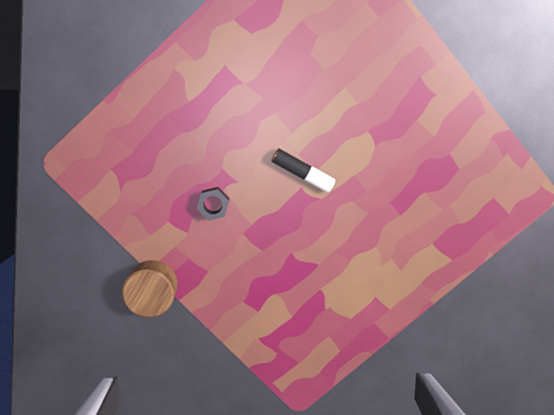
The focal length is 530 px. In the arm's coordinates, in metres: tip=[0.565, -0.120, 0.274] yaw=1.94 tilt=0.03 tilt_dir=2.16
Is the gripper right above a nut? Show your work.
Nut: at (208, 212)
Spot straight below the gripper: (255, 219)
Gap right in the picture ~ -0.031 m
Gap up in the picture ~ 0.008 m
Picture right, in the arm's axes = (cos(yaw), sin(yaw)) = (cos(1.94), sin(1.94)) = (-0.361, 0.933)
Picture up, in the arm's axes = (-sin(yaw), cos(yaw)) = (-0.933, -0.361)
Move = gap right * picture right + gap up * picture up = -0.031 * (-0.361, 0.933) + 0.008 * (-0.933, -0.361) = (0.004, -0.032) m
Goal = tip + move = (0.565, -0.120) + (0.004, -0.032) = (0.569, -0.152) m
Distance to move = sqrt(0.004**2 + (-0.032)**2) = 0.032 m
Lined up (within 0.02 m)? 0.032 >= 0.02, so no
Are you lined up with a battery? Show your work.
Battery: at (303, 170)
Spot straight below the gripper: (255, 219)
Gap right in the picture ~ 0.032 m
Gap up in the picture ~ 0.036 m
Picture right, in the arm's axes = (cos(yaw), sin(yaw)) = (cos(1.94), sin(1.94)) = (-0.361, 0.933)
Picture up, in the arm's axes = (-sin(yaw), cos(yaw)) = (-0.933, -0.361)
Move = gap right * picture right + gap up * picture up = 0.032 * (-0.361, 0.933) + 0.036 * (-0.933, -0.361) = (-0.045, 0.017) m
Goal = tip + move = (0.565, -0.120) + (-0.045, 0.017) = (0.520, -0.103) m
Distance to move = sqrt((-0.045)**2 + 0.017**2) = 0.048 m
Lined up (within 0.02 m)? 0.048 >= 0.02, so no
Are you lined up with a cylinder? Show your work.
Cylinder: at (150, 289)
Spot straight below the gripper: (255, 219)
Gap right in the picture ~ -0.069 m
Gap up in the picture ~ -0.041 m
Picture right, in the arm's axes = (cos(yaw), sin(yaw)) = (cos(1.94), sin(1.94)) = (-0.361, 0.933)
Picture up, in the arm's axes = (-sin(yaw), cos(yaw)) = (-0.933, -0.361)
Move = gap right * picture right + gap up * picture up = -0.069 * (-0.361, 0.933) + (-0.041) * (-0.933, -0.361) = (0.063, -0.050) m
Goal = tip + move = (0.565, -0.120) + (0.063, -0.050) = (0.628, -0.170) m
Distance to move = sqrt(0.063**2 + (-0.050)**2) = 0.080 m
Lined up (within 0.02 m)? 0.080 >= 0.02, so no
